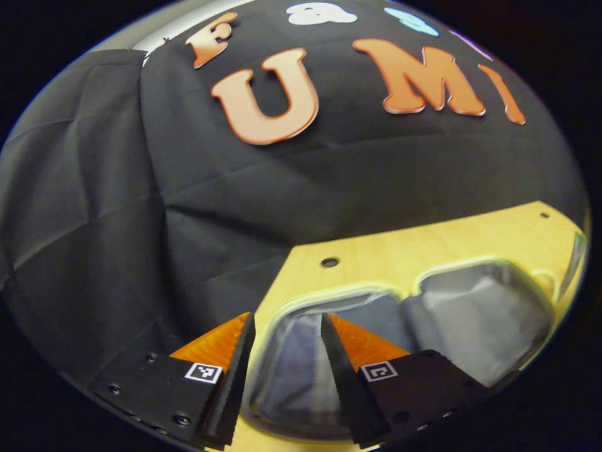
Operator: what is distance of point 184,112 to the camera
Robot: 477mm.
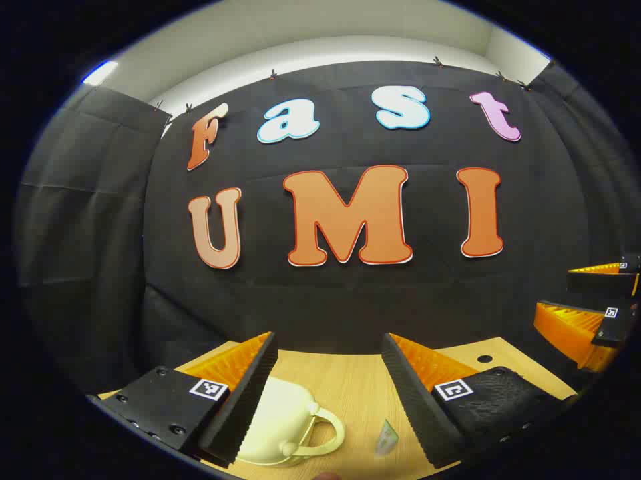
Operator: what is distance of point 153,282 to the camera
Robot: 834mm.
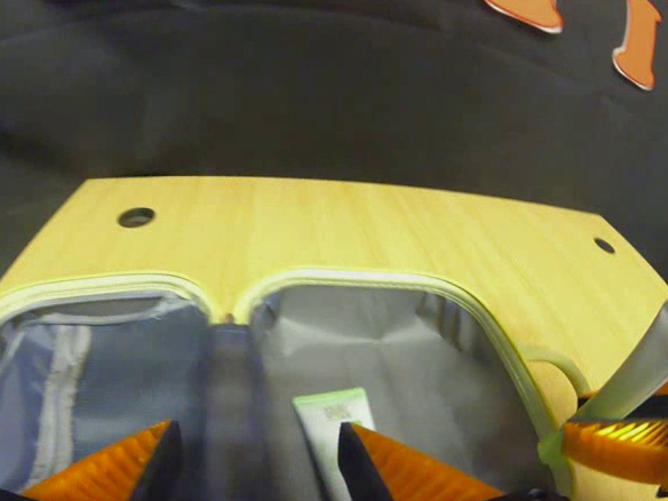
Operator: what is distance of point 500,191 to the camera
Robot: 665mm.
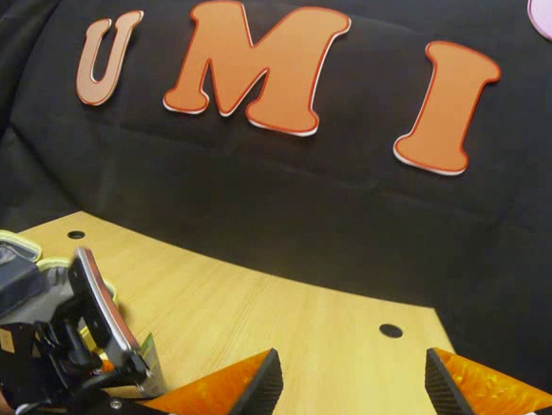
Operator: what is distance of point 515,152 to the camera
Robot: 482mm.
